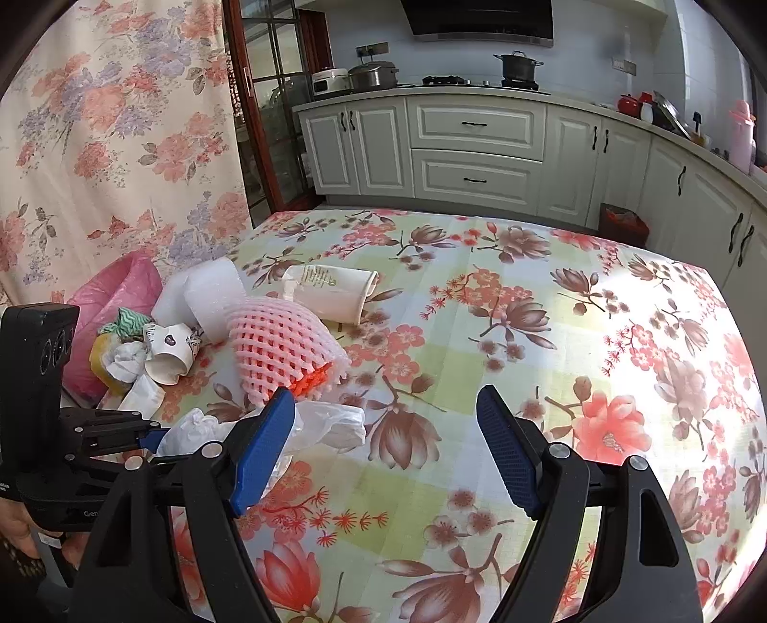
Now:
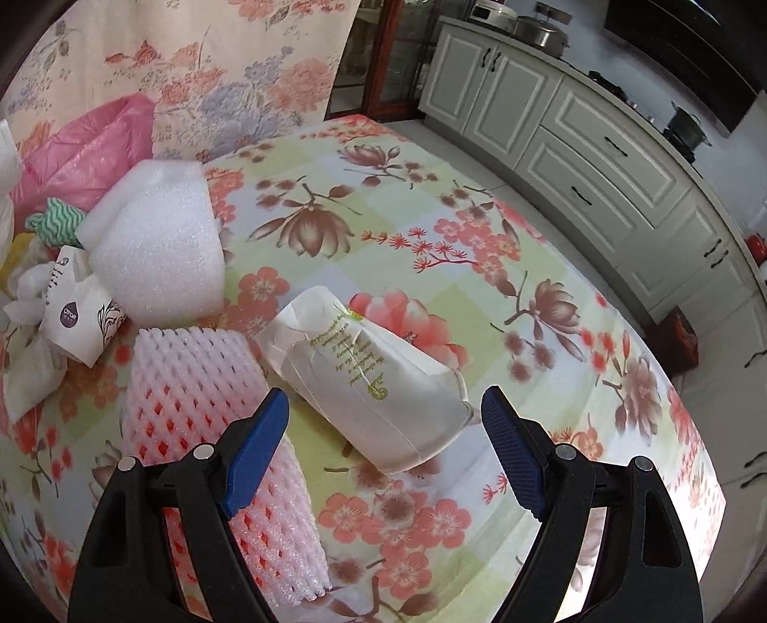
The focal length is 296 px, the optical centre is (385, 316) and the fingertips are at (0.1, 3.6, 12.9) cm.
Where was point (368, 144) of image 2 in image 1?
[290, 224]
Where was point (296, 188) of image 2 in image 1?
[264, 260]
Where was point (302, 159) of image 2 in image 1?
[259, 248]
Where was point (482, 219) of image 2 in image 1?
[367, 223]
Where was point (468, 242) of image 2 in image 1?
[364, 236]
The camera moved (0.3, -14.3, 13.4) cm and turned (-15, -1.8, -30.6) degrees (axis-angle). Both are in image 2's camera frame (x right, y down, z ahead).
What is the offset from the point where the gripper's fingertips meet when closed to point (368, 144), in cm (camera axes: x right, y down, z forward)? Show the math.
Same point in image 1: (290, 224)
Lens distortion: too large to triangulate
Estimated depth ≈ 27.1 cm
Right of the camera ≈ -1.8 cm
Down from the camera ≈ -18.1 cm
Offset = (right, down, depth) - fingertips = (-1.8, -18.1, 27.1) - (0.1, 3.6, 12.9) = (-1.9, -21.7, 14.2) cm
Between the fingers? no
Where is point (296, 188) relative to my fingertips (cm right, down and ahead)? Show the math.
Same point in image 1: (264, 260)
Lens distortion: significant, but it mostly cancels in the depth
Without the rotation = (264, 260) rotated by (15, 1.8, 30.6) degrees = (332, 118)
Parallax in y = 118 - 188 = -70 px
Pixels from centre = 118 - 316 = -198 px
Depth = (focal length × move down - pixels from centre × move ahead) / parallax = (296 × (-14.3) - (-198) × 13.4) / (-70) = (-4232.8 - (-2653.2)) / (-70) = -1579.6 / (-70) = 22.6 cm
Right of the camera ≈ -7.5 cm
Down from the camera ≈ -10.9 cm
Offset = (right, down, depth) - fingertips = (-7.5, -10.9, 22.6) - (0.1, 3.6, 12.9) = (-7.6, -14.5, 9.7) cm
Between the fingers? no
